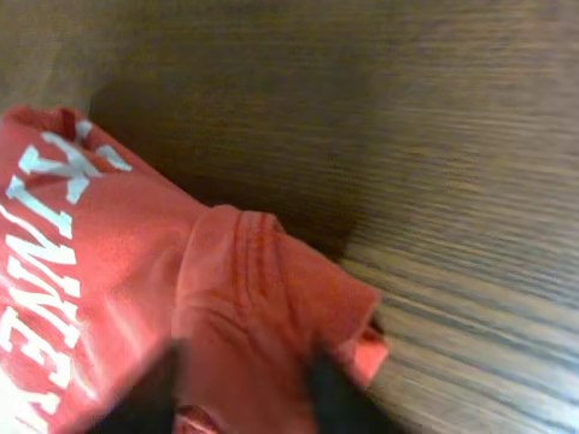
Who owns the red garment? The photo doesn't show who it belongs to, so I can't tell.
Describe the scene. A crumpled red piece of clothing with white lettering lies on a brown wood-grain surface. Blurry dark shapes, probably the gripper's fingers, show at the bottom edge. The rest of the surface in view looks bare.
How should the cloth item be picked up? Pinch a raised fold and lift gently.
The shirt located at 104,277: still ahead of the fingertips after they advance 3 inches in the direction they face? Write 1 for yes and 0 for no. 0
